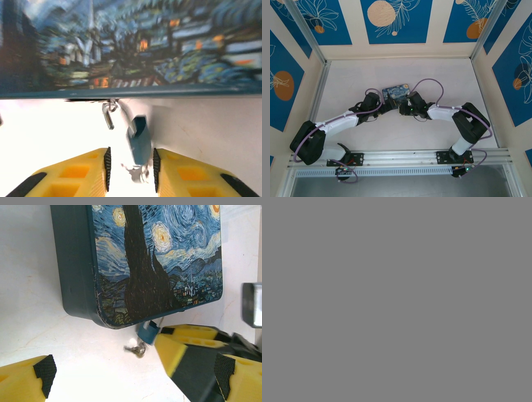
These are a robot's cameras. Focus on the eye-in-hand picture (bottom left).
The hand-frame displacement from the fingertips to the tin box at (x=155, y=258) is 2 centimeters right, 5 centimeters up and 5 centimeters forward.
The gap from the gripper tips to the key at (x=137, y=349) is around 12 centimeters.
